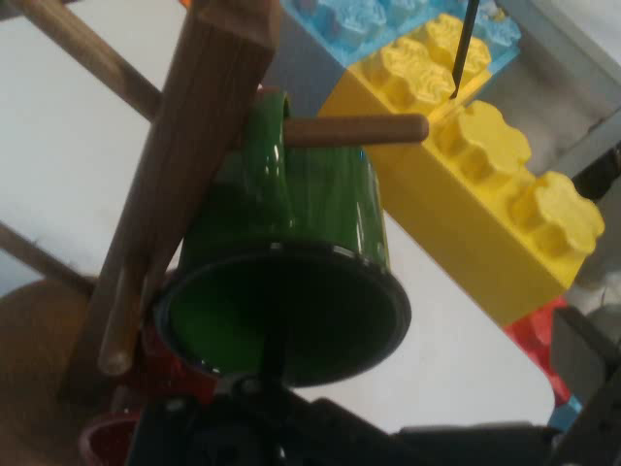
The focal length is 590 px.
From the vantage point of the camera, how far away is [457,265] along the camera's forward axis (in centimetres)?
88.4

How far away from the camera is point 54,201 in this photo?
1.389ft

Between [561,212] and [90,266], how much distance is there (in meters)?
0.646

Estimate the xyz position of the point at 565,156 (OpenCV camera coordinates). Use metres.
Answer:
(0.532, -0.158, 1.243)

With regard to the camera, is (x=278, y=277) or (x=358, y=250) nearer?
(x=358, y=250)

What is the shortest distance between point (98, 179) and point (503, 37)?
82.8 cm

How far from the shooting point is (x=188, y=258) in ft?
0.614

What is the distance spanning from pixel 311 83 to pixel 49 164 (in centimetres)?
51.2

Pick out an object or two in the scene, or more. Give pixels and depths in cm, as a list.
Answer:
- green mug (292,282): 25.2 cm
- wooden mug stand (185,185): 18.8 cm

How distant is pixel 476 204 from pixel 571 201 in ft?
0.446

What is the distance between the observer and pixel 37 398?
33.6 centimetres

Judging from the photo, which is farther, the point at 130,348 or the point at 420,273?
the point at 420,273

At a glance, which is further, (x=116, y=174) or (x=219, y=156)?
(x=116, y=174)

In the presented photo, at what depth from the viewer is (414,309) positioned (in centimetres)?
52.0

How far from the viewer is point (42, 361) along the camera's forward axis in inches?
13.68

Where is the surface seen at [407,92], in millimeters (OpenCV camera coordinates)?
(135, -198, 835)

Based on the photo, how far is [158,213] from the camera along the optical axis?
20.0 cm

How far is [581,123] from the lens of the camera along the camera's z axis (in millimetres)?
2023
